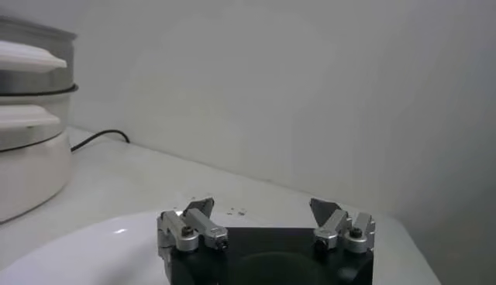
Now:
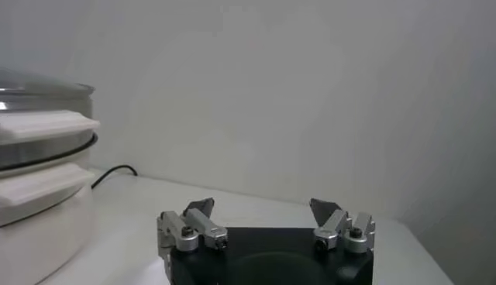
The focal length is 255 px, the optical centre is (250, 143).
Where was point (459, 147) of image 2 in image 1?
[471, 144]
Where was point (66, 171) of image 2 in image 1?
[28, 111]
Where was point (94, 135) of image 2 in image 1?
[74, 85]
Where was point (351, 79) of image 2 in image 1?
[359, 59]
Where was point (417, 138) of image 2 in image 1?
[425, 130]
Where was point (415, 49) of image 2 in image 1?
[434, 30]
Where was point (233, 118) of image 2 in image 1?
[230, 92]
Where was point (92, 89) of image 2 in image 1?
[75, 36]
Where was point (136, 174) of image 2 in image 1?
[127, 141]
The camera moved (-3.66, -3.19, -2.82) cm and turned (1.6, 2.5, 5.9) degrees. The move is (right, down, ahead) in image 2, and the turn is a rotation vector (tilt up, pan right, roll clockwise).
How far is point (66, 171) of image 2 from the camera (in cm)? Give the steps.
In image 1: (28, 111)
Lens distortion: small
With the camera's turn undone = (28, 111) rotated by (-1.6, -2.5, -5.9) degrees = (6, 141)
Disparity in x = 6 − 66 = -60 px
Pixels from centre = 6 − 250 = -244 px
Depth = (focal length × move right − pixels from centre × move ahead) / disparity = (255 × (-3.66) − (-244) × (-2.82)) / (-60) = (-933.3 − 688.08) / (-60) = -1621.38 / (-60) = 27.0 cm
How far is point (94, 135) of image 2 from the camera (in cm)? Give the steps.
In image 1: (74, 85)
Lens distortion: small
With the camera's turn undone = (74, 85) rotated by (-1.6, -2.5, -5.9) degrees = (53, 110)
Disparity in x = 53 − 94 = -41 px
Pixels from centre = 53 − 250 = -197 px
Depth = (focal length × move right − pixels from centre × move ahead) / disparity = (255 × (-3.66) − (-197) × (-2.82)) / (-41) = (-933.3 − 555.54) / (-41) = -1488.84 / (-41) = 36.3 cm
